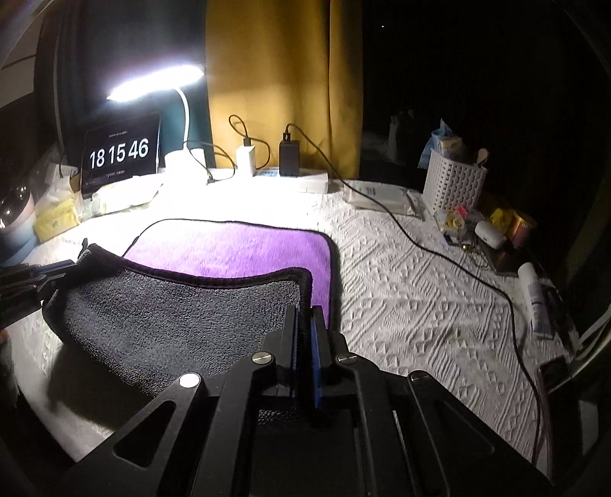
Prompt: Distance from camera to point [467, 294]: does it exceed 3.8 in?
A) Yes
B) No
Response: A

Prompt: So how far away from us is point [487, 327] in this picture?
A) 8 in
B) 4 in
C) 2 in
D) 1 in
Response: A

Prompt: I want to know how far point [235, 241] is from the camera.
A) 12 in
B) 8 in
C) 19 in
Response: A

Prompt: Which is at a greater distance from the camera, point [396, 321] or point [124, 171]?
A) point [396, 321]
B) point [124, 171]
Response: B

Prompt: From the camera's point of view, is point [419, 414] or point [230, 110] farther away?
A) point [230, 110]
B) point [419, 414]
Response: A

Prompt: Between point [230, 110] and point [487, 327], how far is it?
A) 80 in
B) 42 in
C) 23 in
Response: C

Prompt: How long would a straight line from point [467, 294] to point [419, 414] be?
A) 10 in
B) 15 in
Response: A

